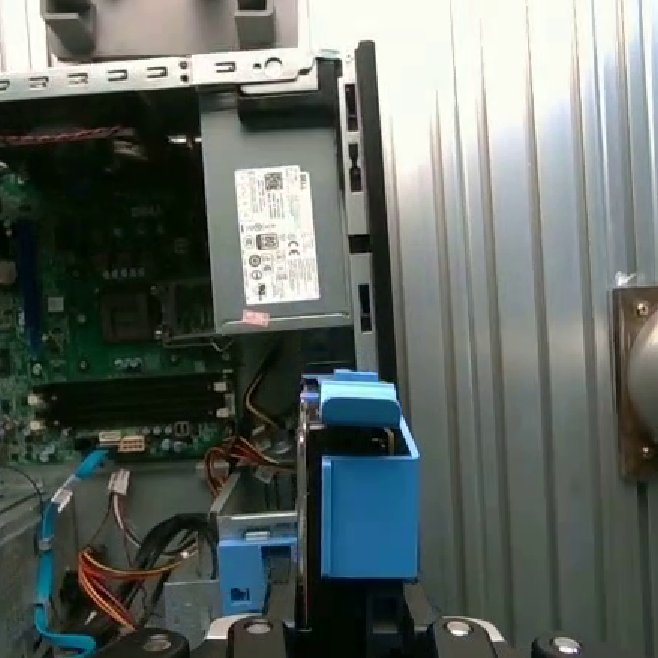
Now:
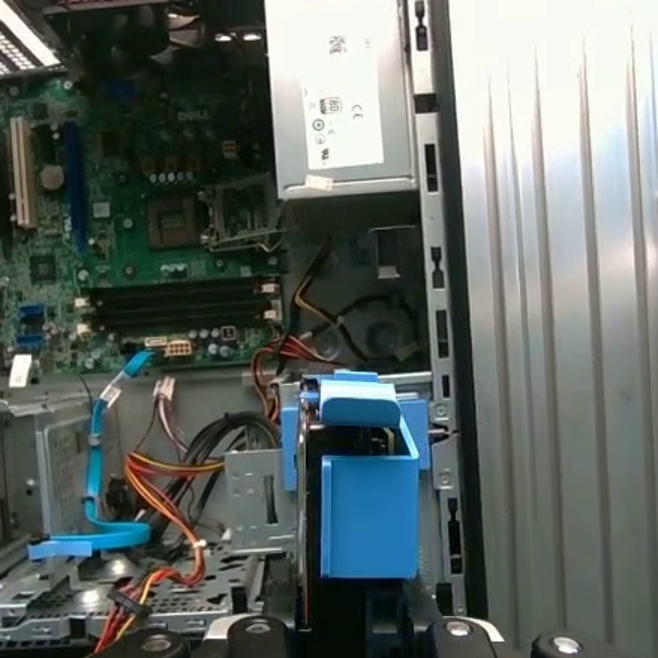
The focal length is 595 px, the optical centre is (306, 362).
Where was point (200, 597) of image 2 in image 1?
out of view
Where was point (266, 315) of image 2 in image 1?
[218, 413]
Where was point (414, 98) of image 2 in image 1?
[348, 238]
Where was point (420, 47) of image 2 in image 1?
[354, 188]
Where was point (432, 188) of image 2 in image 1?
[366, 327]
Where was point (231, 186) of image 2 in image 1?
[183, 283]
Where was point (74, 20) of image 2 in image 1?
[16, 150]
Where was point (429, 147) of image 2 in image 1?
[363, 287]
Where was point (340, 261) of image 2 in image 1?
[294, 355]
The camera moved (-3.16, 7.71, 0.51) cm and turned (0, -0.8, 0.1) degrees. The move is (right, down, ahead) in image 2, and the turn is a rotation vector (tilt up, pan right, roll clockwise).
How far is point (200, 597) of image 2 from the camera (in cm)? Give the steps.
Match in image 1: out of view, so can't triangulate
Depth by eye ≈ 37.1 cm
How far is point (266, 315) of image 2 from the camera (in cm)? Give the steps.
Match in image 1: (218, 413)
Lens distortion: small
Without the rotation = (218, 413) rotated by (0, 0.8, -0.1) degrees = (227, 413)
Parallax in y = 413 - 315 = 98 px
Pixels from centre = 413 - 362 = 51 px
Depth = (focal length · move down - pixels from centre · move ahead) / parallax = (595 · 7.71 - 51 · 0.51) / 98 = (4587.45 - 26.01) / 98 = 4561.44 / 98 = 46.5 cm
